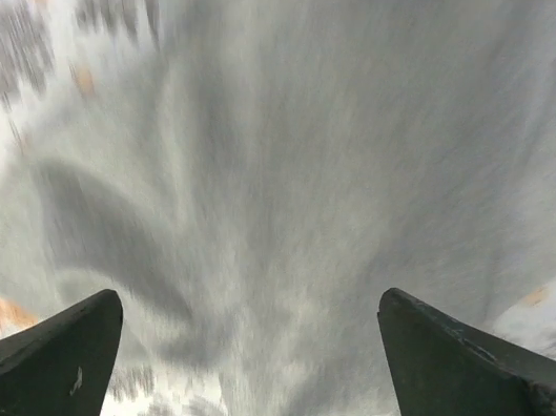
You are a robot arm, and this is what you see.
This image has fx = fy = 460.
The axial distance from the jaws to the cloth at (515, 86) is 0.103 meters.
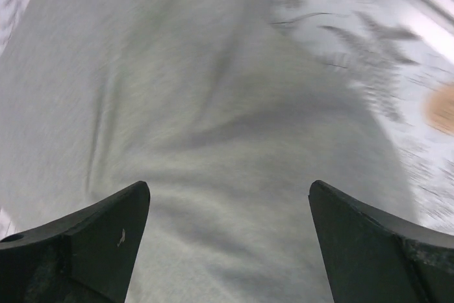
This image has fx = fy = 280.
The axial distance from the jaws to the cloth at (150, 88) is 0.157 meters.
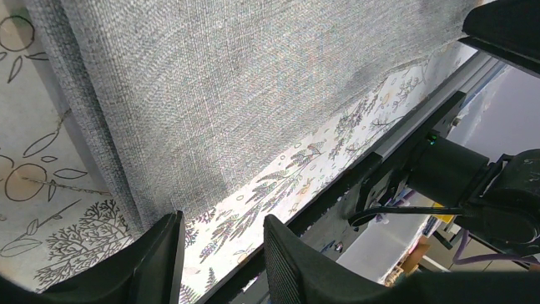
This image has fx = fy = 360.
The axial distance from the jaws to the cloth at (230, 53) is 0.038 meters.
